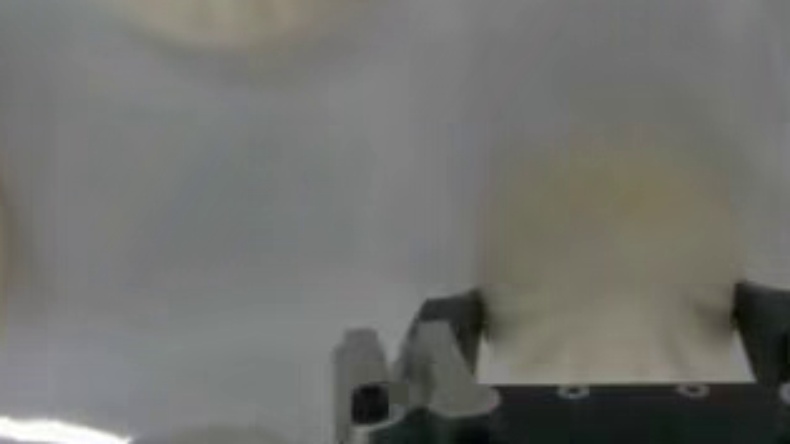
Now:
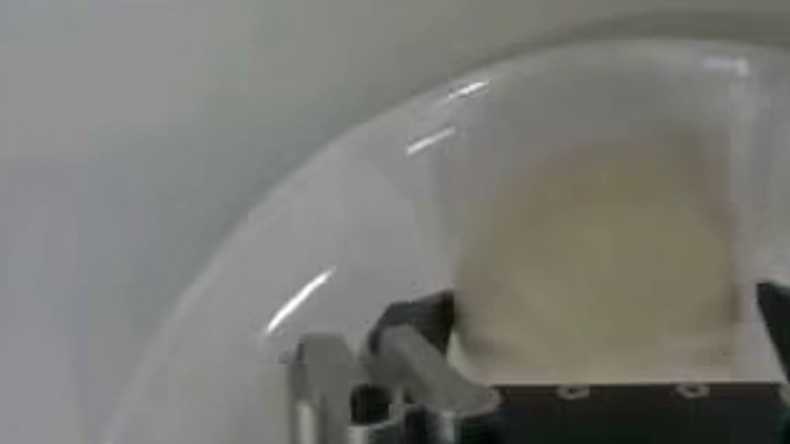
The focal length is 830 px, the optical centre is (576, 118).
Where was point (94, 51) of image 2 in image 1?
out of view
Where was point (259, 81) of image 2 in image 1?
out of view
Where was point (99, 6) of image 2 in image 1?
out of view
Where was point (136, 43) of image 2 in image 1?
out of view
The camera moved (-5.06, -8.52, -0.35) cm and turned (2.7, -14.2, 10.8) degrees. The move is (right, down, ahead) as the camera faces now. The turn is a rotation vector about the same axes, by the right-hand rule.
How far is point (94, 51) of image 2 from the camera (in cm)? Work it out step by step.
Same point in image 1: out of view, so can't triangulate
Depth ≈ 25.1 cm
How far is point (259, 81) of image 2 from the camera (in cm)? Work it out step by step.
Same point in image 1: out of view, so can't triangulate
Depth ≈ 25.1 cm
